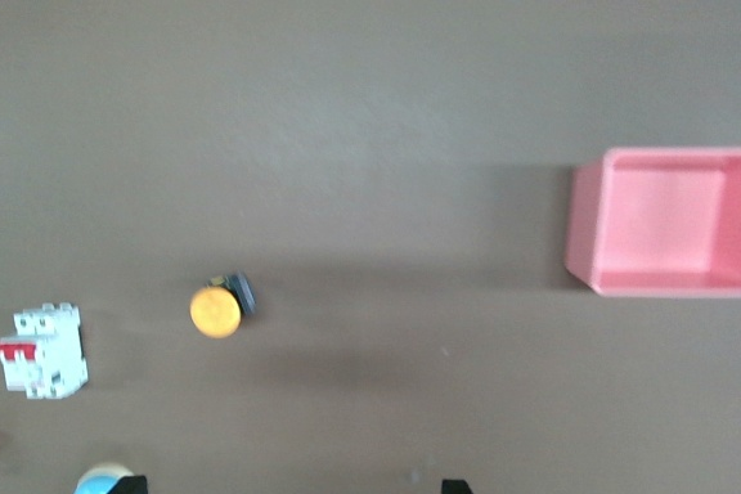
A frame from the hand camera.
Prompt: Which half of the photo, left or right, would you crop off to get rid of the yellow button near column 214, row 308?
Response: left

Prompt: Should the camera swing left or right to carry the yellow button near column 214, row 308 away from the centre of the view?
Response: right

